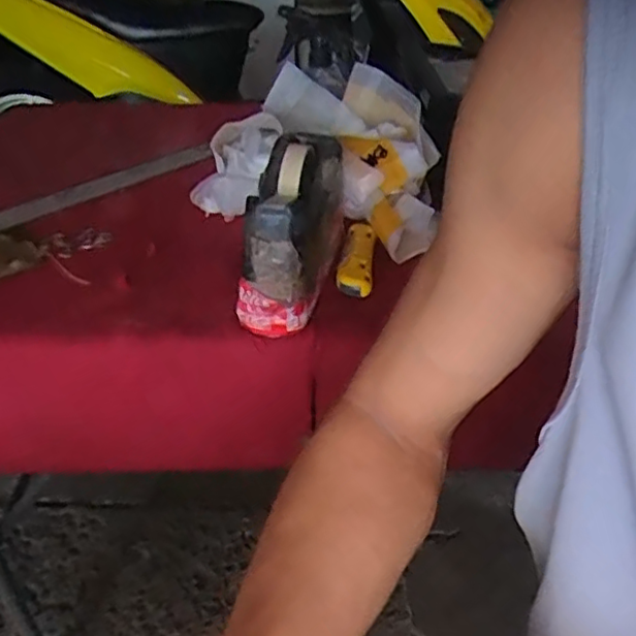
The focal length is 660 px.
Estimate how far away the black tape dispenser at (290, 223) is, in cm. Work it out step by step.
Opposite edges: (302, 133), (280, 337)
Real span across the view ≈ 18.8 cm
Apparent span = sqrt((302 - 280)^2 + (337 - 133)^2) = 205 px
Depth = focal length * real span / apparent span = 660 * 18.8 / 205 = 60.5 cm
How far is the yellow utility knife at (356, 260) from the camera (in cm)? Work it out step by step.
Opposite edges: (359, 221), (353, 297)
Real span across the view ≈ 7.5 cm
Apparent span = sqrt((359 - 353)^2 + (297 - 221)^2) = 76 px
Depth = focal length * real span / apparent span = 660 * 7.5 / 76 = 65.1 cm
